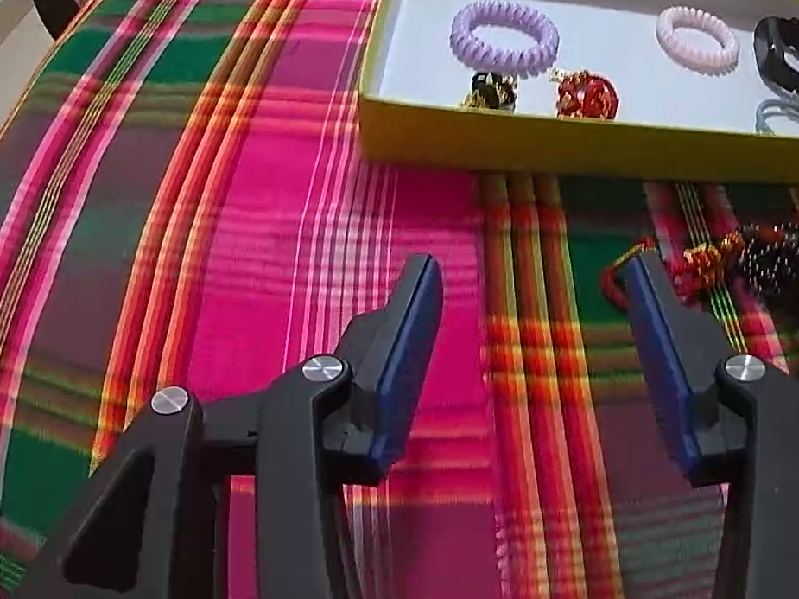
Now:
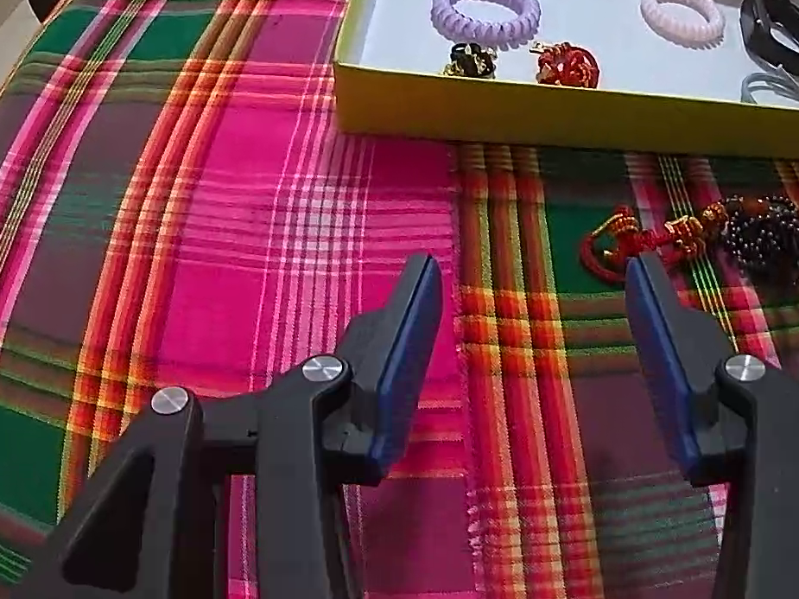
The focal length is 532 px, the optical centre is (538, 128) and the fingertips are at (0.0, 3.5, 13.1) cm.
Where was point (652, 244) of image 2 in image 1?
[671, 273]
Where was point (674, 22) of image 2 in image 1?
[689, 48]
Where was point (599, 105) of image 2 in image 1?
[618, 136]
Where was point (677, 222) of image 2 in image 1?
[696, 251]
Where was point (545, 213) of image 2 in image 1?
[567, 244]
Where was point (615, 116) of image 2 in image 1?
[634, 146]
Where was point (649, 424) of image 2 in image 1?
[652, 432]
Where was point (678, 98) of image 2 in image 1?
[695, 129]
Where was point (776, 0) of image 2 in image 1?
[790, 25]
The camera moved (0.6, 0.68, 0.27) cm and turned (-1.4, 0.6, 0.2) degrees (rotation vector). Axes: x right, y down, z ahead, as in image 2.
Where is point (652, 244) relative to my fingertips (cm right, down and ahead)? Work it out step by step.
Match in image 1: (671, 273)
Lens distortion: too large to triangulate
Estimated depth ≈ 18.0 cm
Right of the camera ≈ 4.0 cm
Down from the camera ≈ 4.0 cm
Offset = (right, down, depth) − fingertips = (4.0, 4.0, 18.0) − (0.0, 3.5, 13.1) = (4.0, 0.5, 4.9) cm
Between the fingers? no
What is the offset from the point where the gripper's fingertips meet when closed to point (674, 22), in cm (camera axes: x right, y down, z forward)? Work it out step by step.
Match in image 1: (689, 48)
Lens distortion: too large to triangulate
Estimated depth ≈ 27.7 cm
Right of the camera ≈ 7.3 cm
Down from the camera ≈ -5.8 cm
Offset = (right, down, depth) − fingertips = (7.3, -5.8, 27.7) − (0.0, 3.5, 13.1) = (7.3, -9.3, 14.6) cm
Between the fingers? no
